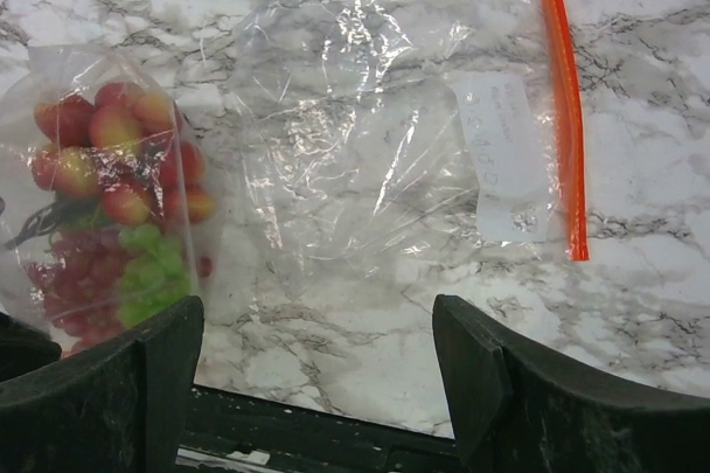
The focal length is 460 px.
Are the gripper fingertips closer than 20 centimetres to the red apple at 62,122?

no

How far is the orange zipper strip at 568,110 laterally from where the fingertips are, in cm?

19 centimetres right

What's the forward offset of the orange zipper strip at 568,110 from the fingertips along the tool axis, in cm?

around 23 centimetres

